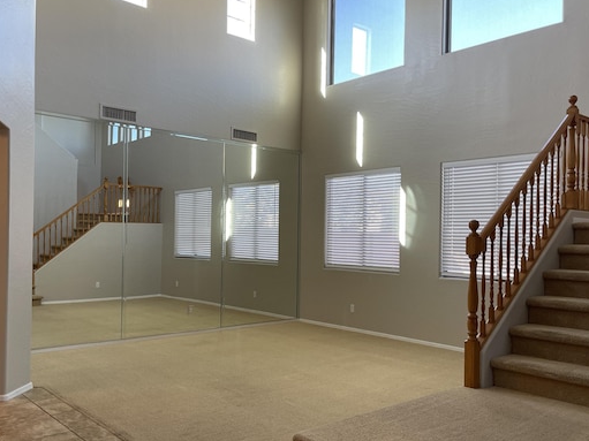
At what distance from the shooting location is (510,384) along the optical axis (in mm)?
3798

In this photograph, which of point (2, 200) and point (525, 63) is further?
point (525, 63)

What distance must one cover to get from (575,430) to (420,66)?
17.2ft

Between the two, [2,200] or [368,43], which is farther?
[368,43]

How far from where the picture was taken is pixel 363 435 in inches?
111

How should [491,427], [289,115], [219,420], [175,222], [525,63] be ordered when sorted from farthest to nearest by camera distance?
[289,115]
[175,222]
[525,63]
[219,420]
[491,427]

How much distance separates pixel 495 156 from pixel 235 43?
4.02 m

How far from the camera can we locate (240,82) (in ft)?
26.5

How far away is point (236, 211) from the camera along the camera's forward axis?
797 centimetres

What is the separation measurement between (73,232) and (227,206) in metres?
2.28

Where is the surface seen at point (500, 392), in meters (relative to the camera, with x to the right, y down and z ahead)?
(1.41, 1.17, 3.70)

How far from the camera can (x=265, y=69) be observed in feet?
27.5

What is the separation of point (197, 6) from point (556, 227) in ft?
18.0

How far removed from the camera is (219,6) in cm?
785

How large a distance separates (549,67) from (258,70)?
405 centimetres

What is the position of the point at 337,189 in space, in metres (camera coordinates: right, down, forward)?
(0.64, -0.46, 8.19)

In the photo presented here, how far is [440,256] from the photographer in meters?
6.78

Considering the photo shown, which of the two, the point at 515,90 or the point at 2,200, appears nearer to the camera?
the point at 2,200

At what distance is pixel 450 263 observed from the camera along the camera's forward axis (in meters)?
6.73

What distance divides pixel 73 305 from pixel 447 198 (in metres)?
4.67

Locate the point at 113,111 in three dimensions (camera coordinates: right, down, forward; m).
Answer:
(-2.23, -1.34, 6.77)

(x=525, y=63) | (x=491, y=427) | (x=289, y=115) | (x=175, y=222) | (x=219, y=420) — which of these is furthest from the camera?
(x=289, y=115)

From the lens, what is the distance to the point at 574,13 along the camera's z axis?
583cm
